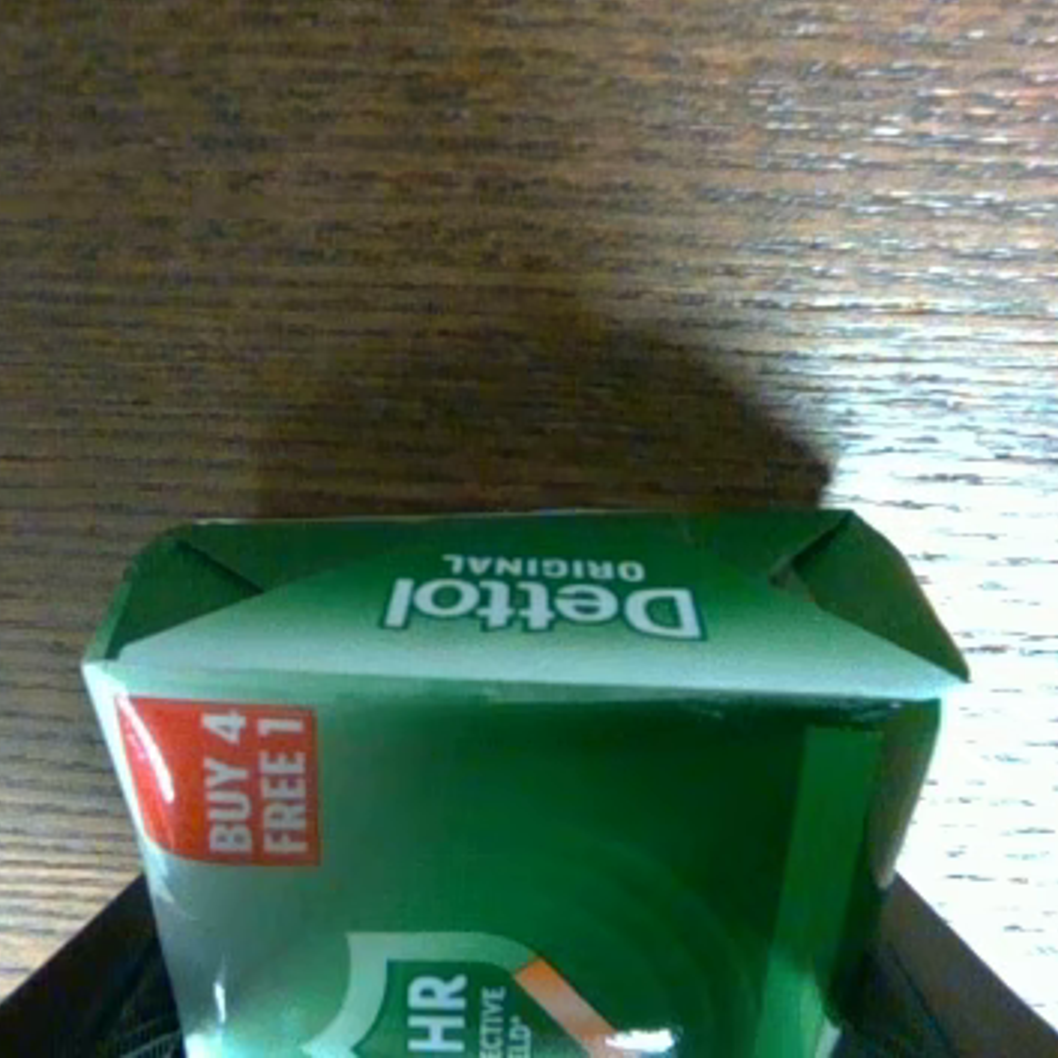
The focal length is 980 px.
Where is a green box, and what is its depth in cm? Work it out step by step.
Pixel: (523, 744)
Edges: (128, 791), (919, 782)
Span in the image = √((919 − 128)² + (791 − 782)²) = 791 px
True span ≈ 4.9 cm
Depth = focal length × true span ÷ span in the image = 980 × 4.9 ÷ 791 = 6.1 cm
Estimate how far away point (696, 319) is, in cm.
7.5
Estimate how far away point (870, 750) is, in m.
0.057
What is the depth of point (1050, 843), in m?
0.096
